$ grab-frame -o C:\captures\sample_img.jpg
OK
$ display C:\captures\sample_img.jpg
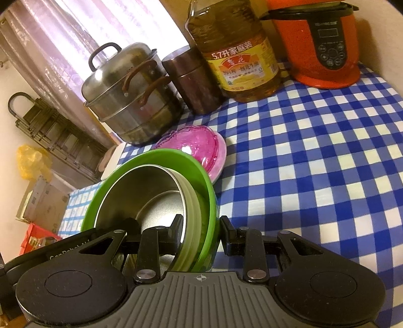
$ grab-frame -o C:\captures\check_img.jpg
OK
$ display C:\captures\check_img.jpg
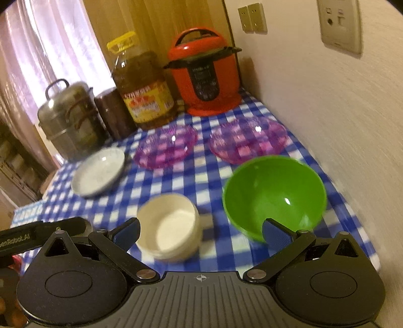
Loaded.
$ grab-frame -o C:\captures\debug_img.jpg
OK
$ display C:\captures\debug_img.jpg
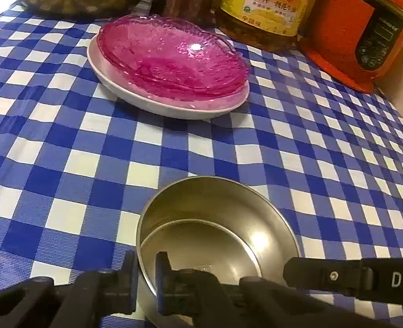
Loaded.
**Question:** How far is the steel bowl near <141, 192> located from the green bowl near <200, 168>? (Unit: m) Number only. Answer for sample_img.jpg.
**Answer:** 0.071

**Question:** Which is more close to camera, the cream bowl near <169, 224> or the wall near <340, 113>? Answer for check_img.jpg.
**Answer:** wall

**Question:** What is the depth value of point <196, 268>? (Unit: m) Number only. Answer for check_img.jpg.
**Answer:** 0.273

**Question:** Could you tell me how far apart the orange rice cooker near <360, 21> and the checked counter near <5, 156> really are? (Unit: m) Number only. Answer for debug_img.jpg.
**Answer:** 0.591

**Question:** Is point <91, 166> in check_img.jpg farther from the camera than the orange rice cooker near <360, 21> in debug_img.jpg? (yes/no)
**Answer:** yes

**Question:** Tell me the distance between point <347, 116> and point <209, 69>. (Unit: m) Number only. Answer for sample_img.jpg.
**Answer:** 0.360

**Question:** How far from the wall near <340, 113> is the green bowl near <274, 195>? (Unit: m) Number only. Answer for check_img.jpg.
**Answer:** 0.186

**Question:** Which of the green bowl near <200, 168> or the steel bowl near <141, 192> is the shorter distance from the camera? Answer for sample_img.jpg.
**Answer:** green bowl

